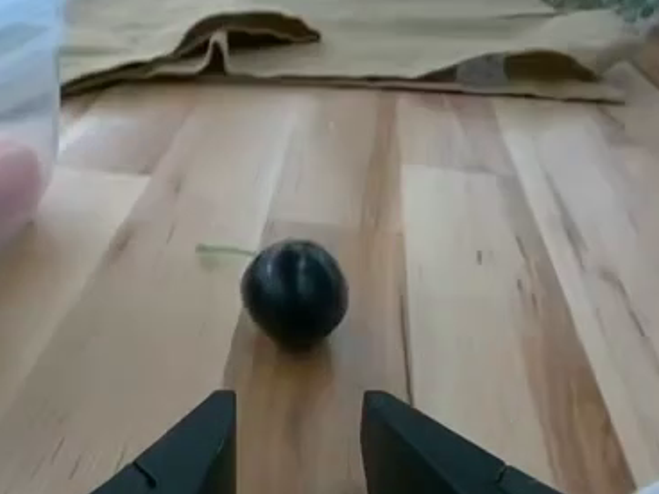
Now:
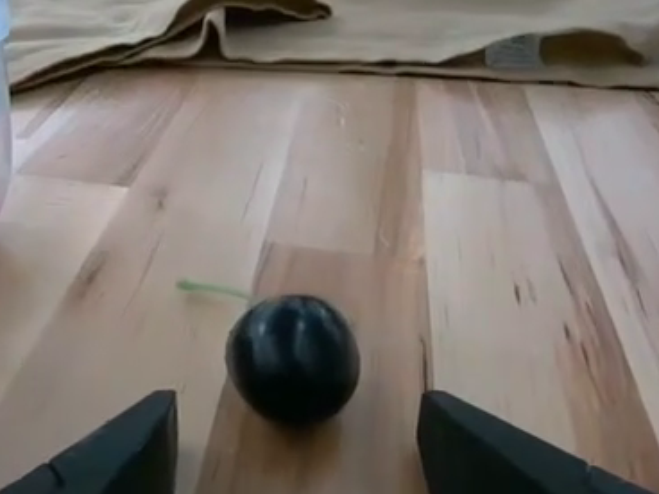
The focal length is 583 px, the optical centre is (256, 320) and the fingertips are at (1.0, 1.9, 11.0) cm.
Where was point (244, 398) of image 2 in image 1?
[256, 322]
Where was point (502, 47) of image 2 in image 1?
[471, 65]
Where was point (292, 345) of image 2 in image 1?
[294, 280]
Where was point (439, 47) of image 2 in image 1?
[417, 65]
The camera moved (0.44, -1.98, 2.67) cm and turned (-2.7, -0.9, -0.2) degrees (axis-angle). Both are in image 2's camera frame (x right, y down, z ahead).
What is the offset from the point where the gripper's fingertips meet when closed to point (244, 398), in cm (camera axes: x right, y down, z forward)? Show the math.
In image 1: (256, 322)
Lens distortion: small
With the camera's turn undone = (256, 322) rotated by (2.7, 0.9, 0.2) degrees = (265, 295)
Disparity in y = 295 − 398 = -103 px
Pixels from centre = 295 − 320 = -25 px
Depth = (focal length × move down − pixels from centre × move ahead) / disparity = (583 × (-1.98) − (-25) × 2.67) / (-103) = (-1154.34 − (-66.75)) / (-103) = -1087.59 / (-103) = 10.6 cm
Right of the camera = (x − centre x) × depth / focal length = (244 − 256) × 10.6 / 583 = -0.2 cm
Down from the camera = (y − centre y) × depth / focal length = (398 − 320) × 10.6 / 583 = 1.4 cm
Offset = (right, down, depth) − fingertips = (-0.2, 1.4, 10.6) − (1.0, 1.9, 11.0) = (-1.2, -0.5, -0.4) cm
Would closing now pinch that exact spot? yes
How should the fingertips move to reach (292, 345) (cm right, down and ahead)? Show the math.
In image 1: (294, 280)
Lens distortion: small
With the camera's turn undone = (294, 280) rotated by (2.7, 0.9, 0.2) degrees = (304, 252)
Disparity in y = 252 − 345 = -93 px
Pixels from centre = 252 − 320 = -68 px
Depth = (focal length × move down − pixels from centre × move ahead) / disparity = (583 × (-1.98) − (-68) × 2.67) / (-93) = (-1154.34 − (-181.56)) / (-93) = -972.78 / (-93) = 10.5 cm
Right of the camera = (x − centre x) × depth / focal length = (292 − 256) × 10.5 / 583 = 0.6 cm
Down from the camera = (y − centre y) × depth / focal length = (345 − 320) × 10.5 / 583 = 0.5 cm
Offset = (right, down, depth) − fingertips = (0.6, 0.5, 10.5) − (1.0, 1.9, 11.0) = (-0.4, -1.4, -0.5) cm
Would closing now pinch that exact spot? maybe
